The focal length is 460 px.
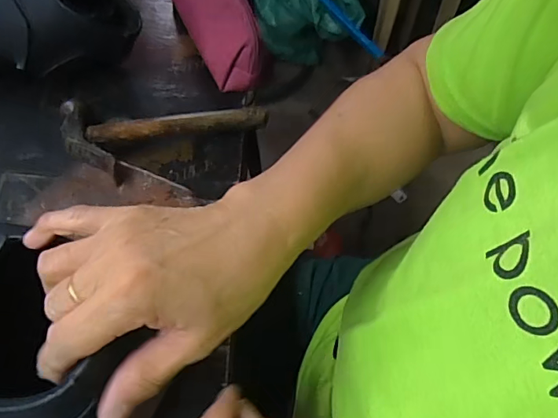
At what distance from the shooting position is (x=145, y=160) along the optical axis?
17.12 inches

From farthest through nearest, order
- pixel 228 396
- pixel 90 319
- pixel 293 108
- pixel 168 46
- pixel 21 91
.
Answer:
pixel 293 108
pixel 168 46
pixel 21 91
pixel 228 396
pixel 90 319

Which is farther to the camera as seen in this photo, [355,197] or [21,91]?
[21,91]

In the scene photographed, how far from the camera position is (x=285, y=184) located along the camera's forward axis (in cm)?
27.1

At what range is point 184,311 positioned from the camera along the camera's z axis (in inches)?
8.63

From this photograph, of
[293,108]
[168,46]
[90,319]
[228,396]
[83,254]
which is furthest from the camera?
[293,108]

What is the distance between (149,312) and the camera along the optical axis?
215 mm

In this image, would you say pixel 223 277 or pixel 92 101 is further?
pixel 92 101

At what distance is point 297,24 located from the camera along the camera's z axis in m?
1.49

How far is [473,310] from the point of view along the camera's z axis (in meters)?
0.21

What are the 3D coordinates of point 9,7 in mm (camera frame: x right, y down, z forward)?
(-242, -181, 414)

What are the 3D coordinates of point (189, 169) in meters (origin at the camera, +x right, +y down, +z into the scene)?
(-0.083, -0.037, 0.432)

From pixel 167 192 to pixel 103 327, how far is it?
19.2 centimetres

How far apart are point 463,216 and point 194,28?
407 mm

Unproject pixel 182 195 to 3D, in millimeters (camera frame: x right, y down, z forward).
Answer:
(-82, -11, 391)

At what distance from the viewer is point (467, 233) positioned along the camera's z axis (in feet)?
0.74

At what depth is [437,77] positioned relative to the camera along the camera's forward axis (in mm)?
308

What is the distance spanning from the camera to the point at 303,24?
1.48 m

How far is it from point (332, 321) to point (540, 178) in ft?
0.82

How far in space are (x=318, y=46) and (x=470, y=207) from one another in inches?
55.37

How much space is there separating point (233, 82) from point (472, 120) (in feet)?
0.88

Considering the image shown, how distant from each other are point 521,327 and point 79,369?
0.20 metres

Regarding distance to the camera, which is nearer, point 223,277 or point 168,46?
point 223,277
